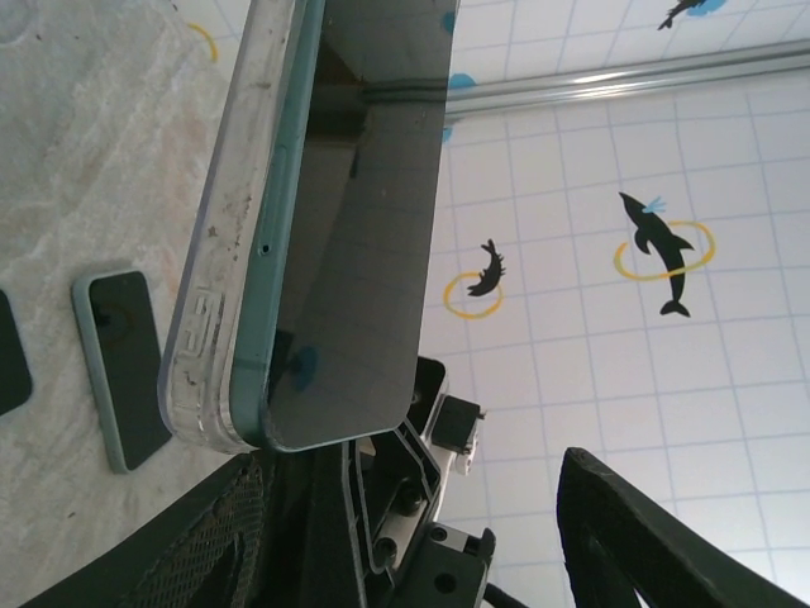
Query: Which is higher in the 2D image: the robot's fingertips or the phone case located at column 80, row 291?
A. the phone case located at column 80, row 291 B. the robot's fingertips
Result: A.
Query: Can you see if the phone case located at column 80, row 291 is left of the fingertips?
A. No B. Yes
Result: B.
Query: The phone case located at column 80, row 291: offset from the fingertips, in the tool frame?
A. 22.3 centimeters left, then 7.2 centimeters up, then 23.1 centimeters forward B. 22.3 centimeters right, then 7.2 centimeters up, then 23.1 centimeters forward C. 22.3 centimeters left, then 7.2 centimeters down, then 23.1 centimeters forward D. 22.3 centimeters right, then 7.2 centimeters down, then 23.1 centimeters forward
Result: C.
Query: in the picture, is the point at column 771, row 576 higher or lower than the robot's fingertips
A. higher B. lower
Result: B.
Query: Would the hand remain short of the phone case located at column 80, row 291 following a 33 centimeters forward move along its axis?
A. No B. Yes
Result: A.
